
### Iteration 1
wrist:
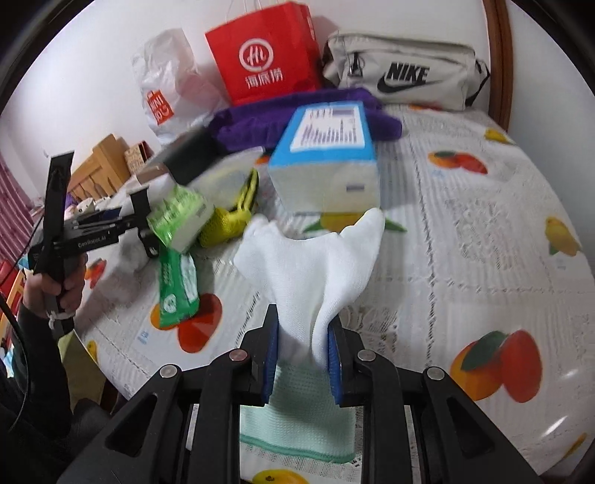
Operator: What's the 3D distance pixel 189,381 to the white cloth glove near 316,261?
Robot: 3.1 inches
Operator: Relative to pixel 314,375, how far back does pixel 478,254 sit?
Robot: 2.0 inches
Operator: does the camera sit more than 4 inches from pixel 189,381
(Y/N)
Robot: N

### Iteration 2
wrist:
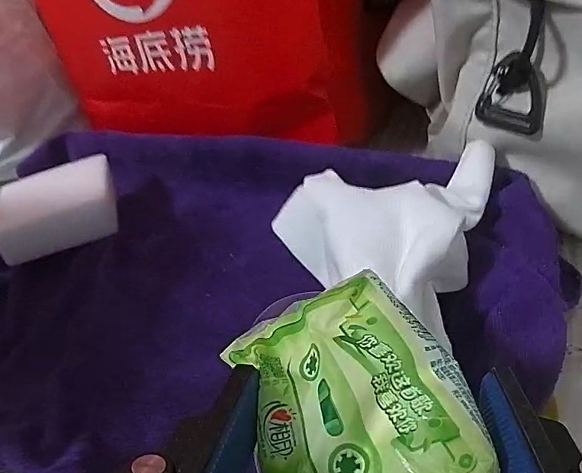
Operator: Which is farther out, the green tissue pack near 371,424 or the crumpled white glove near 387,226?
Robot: the crumpled white glove
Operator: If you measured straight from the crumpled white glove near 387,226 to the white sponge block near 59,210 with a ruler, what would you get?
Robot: 7.7 inches

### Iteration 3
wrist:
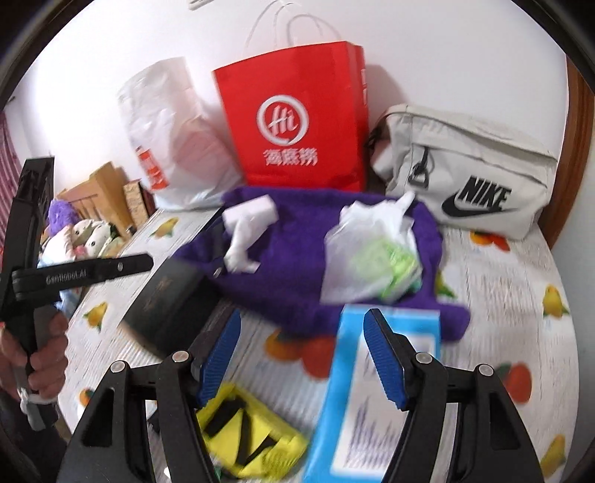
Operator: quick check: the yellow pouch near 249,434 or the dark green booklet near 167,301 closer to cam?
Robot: the yellow pouch
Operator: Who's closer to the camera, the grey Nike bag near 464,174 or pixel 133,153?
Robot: the grey Nike bag near 464,174
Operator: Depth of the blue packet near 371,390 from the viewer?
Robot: 5.5 inches

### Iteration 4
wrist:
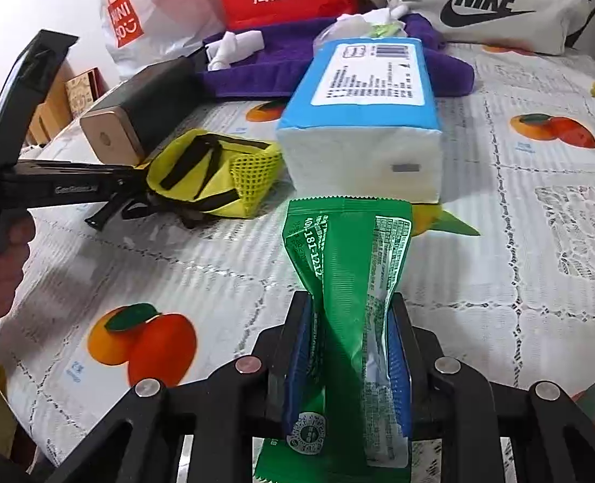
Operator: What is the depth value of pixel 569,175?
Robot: 6.9 inches
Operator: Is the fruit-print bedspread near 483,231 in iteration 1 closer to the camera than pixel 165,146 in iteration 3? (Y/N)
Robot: Y

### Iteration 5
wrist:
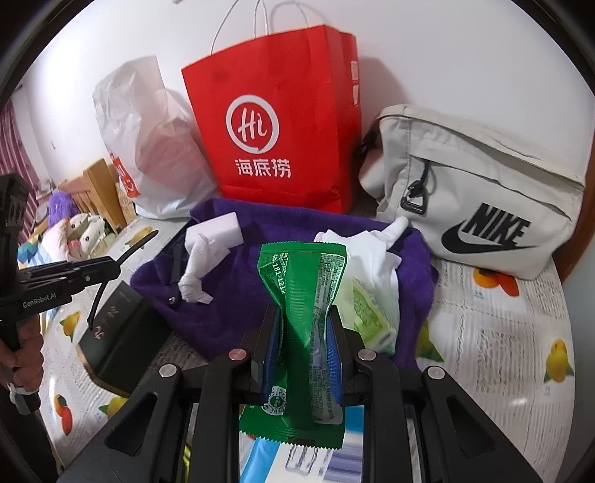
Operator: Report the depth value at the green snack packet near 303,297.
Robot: 4.6 inches
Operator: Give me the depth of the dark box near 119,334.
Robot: 6.7 inches
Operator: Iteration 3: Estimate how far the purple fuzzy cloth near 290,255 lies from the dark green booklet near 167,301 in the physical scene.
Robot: 6.8 inches
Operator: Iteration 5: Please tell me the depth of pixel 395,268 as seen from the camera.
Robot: 9.0 inches
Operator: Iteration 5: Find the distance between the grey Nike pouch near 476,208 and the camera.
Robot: 7.8 inches
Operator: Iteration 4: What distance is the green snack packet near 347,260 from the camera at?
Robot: 4.7 inches
